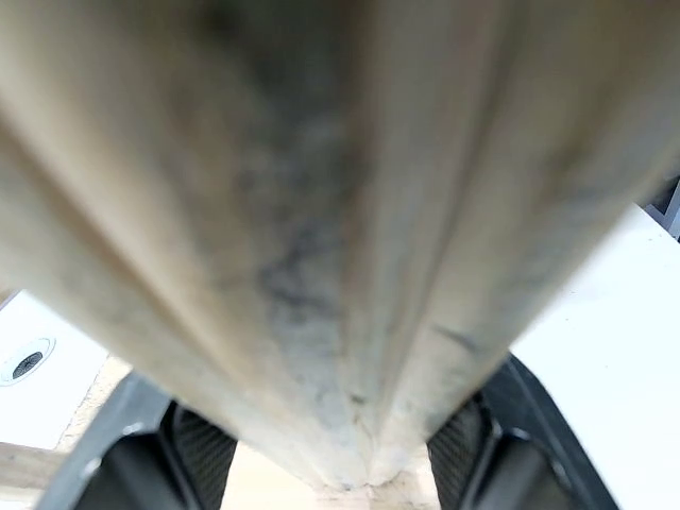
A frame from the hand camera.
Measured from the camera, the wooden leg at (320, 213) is 4 centimeters away.
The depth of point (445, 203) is 4 centimeters.
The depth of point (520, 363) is 6 centimeters.
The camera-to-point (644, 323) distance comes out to 18 centimeters.
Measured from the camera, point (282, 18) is 3 centimeters away.
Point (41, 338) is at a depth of 31 centimeters.
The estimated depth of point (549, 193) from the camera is 4 centimeters.
